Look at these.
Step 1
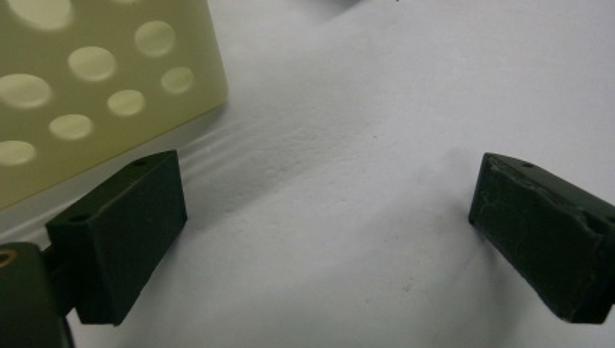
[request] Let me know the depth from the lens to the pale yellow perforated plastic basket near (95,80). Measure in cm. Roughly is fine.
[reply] 8 cm
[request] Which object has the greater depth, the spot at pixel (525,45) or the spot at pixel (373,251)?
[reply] the spot at pixel (525,45)
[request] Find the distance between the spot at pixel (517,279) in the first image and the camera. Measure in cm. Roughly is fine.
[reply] 9 cm
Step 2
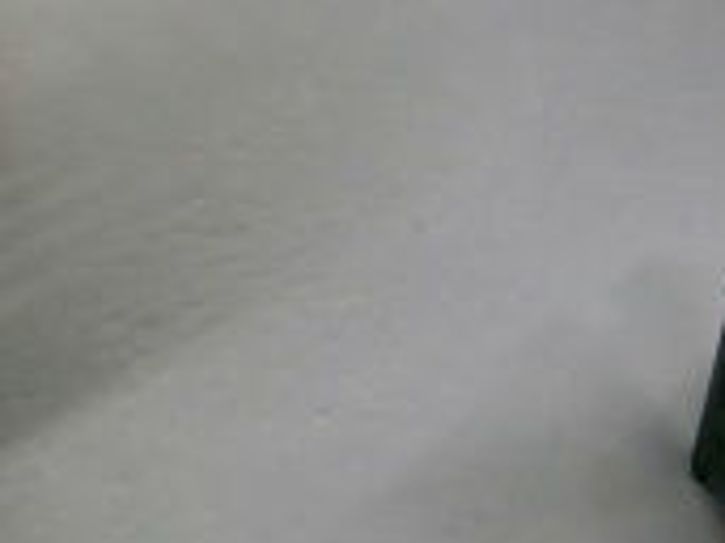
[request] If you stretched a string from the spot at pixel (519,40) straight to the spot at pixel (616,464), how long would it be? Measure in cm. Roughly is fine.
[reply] 6 cm
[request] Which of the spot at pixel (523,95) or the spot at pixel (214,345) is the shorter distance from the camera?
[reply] the spot at pixel (214,345)
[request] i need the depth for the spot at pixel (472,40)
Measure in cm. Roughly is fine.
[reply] 13 cm
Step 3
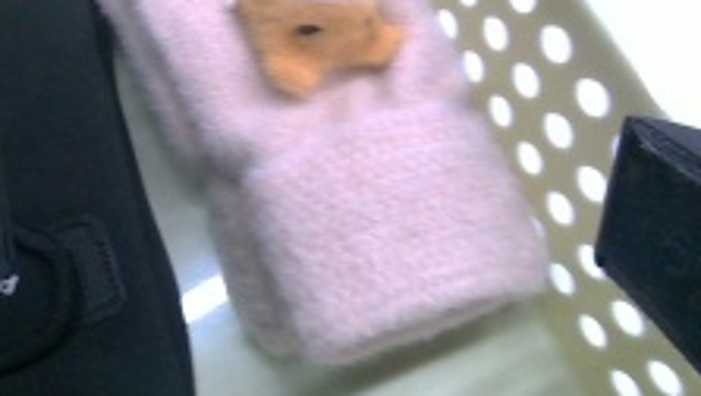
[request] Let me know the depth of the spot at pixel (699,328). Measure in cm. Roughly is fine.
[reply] 9 cm
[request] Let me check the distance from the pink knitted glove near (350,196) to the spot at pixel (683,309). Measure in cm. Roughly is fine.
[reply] 9 cm
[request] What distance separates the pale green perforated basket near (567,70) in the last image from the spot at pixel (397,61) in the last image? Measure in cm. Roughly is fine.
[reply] 4 cm
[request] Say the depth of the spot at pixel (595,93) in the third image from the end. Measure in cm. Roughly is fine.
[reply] 12 cm
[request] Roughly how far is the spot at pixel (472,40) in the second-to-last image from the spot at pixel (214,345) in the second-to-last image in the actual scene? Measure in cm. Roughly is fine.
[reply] 6 cm
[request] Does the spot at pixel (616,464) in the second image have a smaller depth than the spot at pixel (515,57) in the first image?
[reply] yes
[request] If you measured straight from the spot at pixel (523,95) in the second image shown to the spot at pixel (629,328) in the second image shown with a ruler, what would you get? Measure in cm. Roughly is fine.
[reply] 3 cm
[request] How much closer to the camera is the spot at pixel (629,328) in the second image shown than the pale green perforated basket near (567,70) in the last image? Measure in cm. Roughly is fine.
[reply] 6 cm
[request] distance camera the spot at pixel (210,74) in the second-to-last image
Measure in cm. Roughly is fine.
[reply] 12 cm
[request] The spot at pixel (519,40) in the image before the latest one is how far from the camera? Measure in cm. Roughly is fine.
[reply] 13 cm
